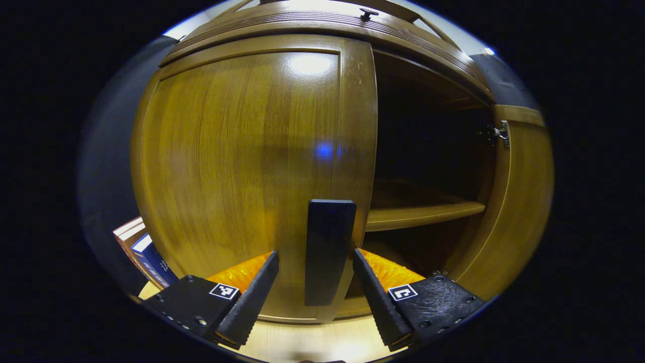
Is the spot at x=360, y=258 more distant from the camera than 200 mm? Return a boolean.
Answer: false
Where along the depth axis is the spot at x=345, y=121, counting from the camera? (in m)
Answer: 0.115 m or so.
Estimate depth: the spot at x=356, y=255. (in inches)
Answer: 5.2 in.
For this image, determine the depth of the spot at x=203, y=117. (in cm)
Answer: It's about 9.8 cm away.
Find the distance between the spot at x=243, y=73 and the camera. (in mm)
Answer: Depth: 92 mm.
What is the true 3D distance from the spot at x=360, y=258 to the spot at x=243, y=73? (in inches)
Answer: Looks like 7.9 in.
